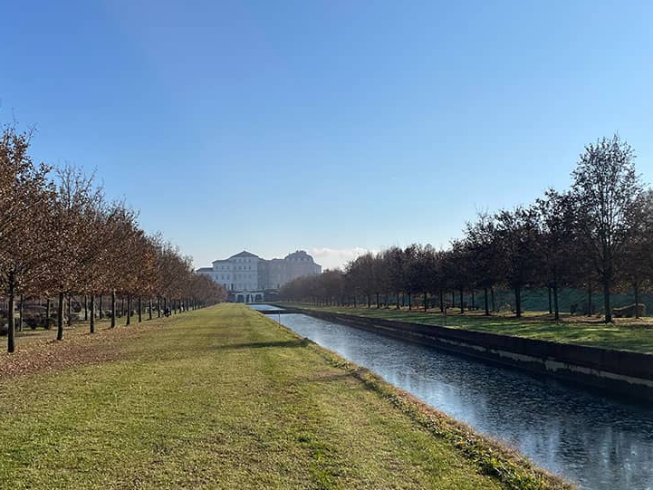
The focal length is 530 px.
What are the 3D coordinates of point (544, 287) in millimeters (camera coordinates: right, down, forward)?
(18228, 3629, 45667)

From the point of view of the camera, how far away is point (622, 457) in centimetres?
1090

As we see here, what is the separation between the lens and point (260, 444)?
27.2ft

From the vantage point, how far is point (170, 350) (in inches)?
892

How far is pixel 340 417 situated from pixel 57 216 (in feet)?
63.4

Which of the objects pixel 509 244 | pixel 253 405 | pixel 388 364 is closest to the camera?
pixel 253 405

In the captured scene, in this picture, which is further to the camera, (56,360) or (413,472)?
(56,360)

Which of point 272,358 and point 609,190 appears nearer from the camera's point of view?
point 272,358

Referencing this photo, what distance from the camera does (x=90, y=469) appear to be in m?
6.78

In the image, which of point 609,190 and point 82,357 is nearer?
point 82,357

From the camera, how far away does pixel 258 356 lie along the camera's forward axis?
70.2ft

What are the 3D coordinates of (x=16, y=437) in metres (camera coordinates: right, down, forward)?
(-4.95, 3.08, 8.16)

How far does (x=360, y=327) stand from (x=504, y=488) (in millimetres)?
46150

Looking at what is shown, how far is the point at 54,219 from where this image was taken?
23.4 meters

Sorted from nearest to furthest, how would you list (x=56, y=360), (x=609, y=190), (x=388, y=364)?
1. (x=56, y=360)
2. (x=388, y=364)
3. (x=609, y=190)

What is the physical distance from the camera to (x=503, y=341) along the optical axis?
27.0 meters

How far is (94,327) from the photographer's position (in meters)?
37.3

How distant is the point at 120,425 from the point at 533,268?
127 feet

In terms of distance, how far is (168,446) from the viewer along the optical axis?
7975mm

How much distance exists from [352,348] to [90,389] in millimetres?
21111

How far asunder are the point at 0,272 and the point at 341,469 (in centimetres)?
1926

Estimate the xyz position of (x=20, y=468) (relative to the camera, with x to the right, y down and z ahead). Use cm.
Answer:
(-404, 295, 673)

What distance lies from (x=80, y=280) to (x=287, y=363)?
1453 cm
